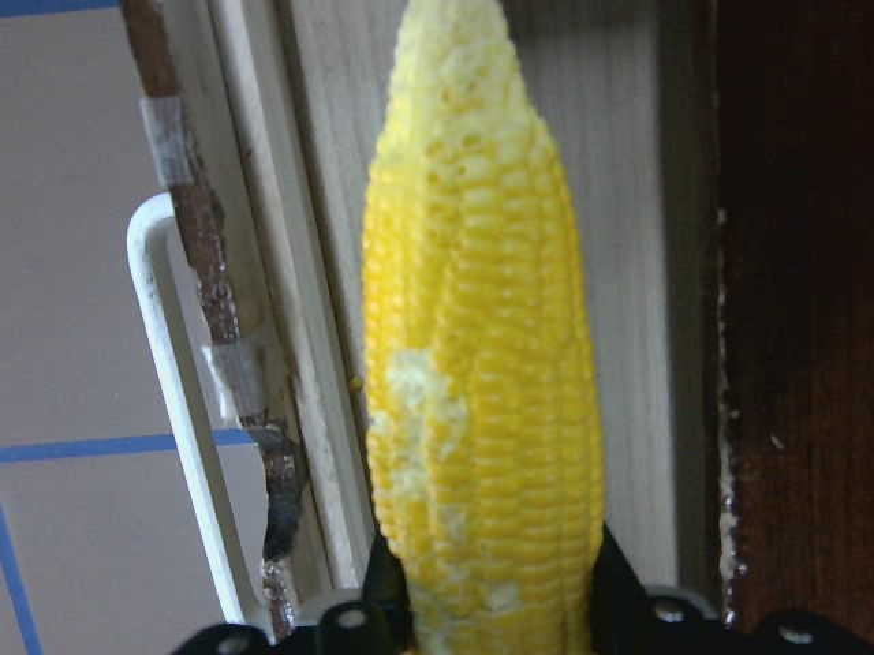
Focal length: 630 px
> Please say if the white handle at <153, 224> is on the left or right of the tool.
Left.
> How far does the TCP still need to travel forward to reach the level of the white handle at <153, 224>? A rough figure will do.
5 centimeters.
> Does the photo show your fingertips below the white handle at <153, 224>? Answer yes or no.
Yes.
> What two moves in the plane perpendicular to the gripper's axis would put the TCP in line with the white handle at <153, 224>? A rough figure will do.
10 centimeters left, 9 centimeters up.
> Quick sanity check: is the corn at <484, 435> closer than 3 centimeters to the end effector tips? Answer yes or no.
No.
